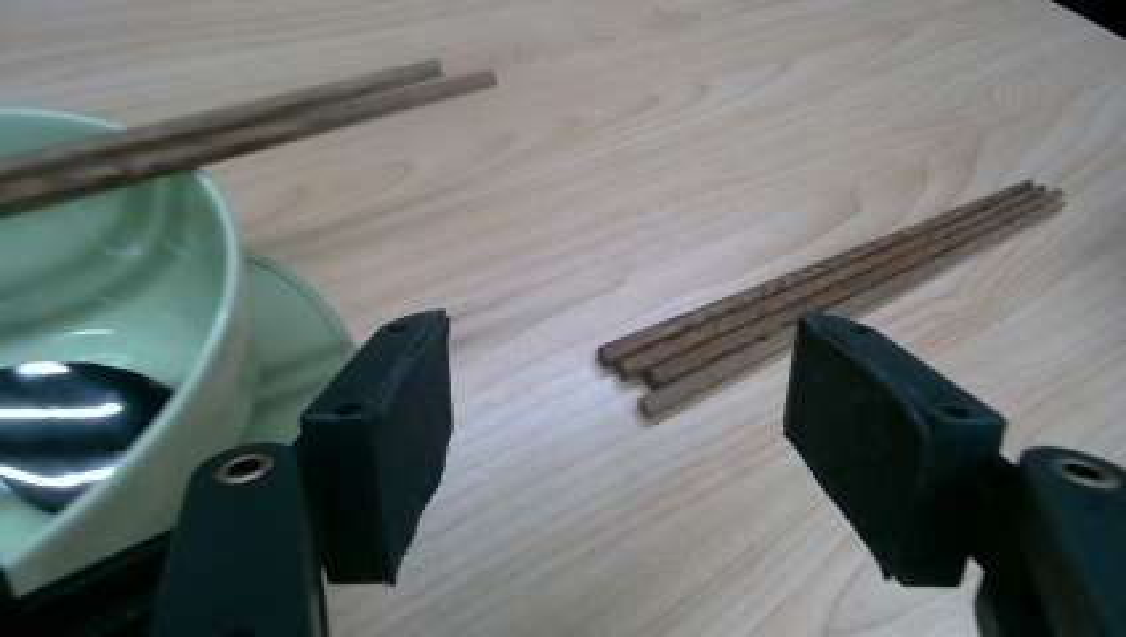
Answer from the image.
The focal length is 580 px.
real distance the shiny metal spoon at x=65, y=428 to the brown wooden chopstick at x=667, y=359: 16.4 cm
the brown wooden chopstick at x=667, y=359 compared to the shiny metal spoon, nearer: the shiny metal spoon
